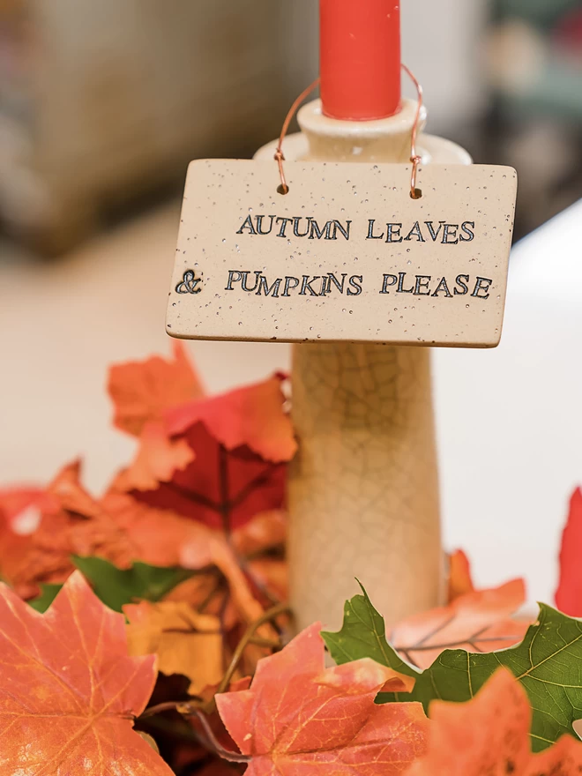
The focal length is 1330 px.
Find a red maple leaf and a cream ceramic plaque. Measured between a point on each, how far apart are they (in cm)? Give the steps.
Red maple leaf: pixel (228, 458), depth ~ 40.8 cm
Cream ceramic plaque: pixel (344, 252), depth ~ 33.1 cm
Gap in the image plane ~ 6.4 cm
Depth gap = 40.8 - 33.1 = 7.7 cm
Distance = sqrt(gap in the image plane**2 + depth gap**2) = sqrt(6.4**2 + 7.7**2) = 10.0 cm
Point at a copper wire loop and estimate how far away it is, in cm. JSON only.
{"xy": [414, 137], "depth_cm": 34.2}
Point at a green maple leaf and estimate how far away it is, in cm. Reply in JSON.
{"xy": [118, 582], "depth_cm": 39.4}
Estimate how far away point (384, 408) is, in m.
0.359
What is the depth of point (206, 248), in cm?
33.7
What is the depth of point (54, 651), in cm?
32.7
